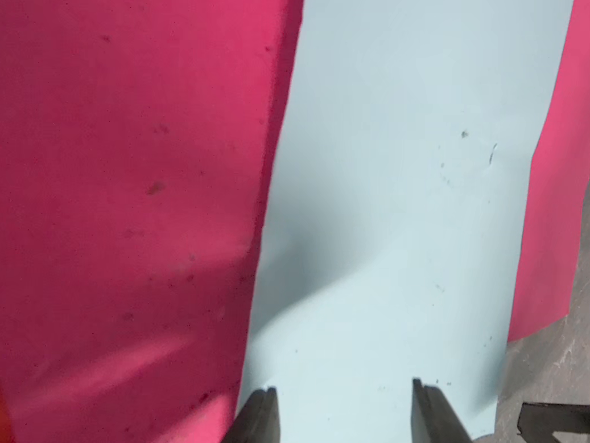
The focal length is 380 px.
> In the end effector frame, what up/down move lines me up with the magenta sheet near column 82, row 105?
Estimate: 70 millimeters up.
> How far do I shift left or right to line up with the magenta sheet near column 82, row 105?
Roughly 48 millimeters left.
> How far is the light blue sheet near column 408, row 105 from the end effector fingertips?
88 millimeters away.
